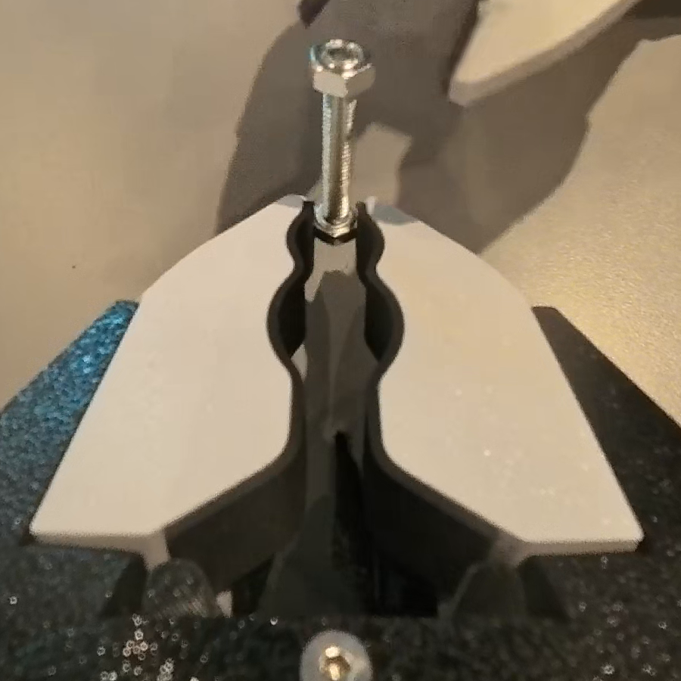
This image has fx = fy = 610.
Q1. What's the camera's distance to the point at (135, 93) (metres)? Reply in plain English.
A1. Seen from the camera, the point at (135, 93) lies at a depth of 0.185 m.

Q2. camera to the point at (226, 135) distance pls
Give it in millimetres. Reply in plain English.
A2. Seen from the camera, the point at (226, 135) lies at a depth of 180 mm.

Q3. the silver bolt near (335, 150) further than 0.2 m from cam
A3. no

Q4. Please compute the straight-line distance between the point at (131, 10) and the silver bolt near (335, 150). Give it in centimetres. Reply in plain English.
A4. From the point at (131, 10) to the silver bolt near (335, 150) it is 14.0 cm.

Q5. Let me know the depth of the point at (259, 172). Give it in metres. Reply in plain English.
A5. The distance between the lens and the point at (259, 172) is 0.176 m.

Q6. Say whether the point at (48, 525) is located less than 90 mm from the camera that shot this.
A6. yes

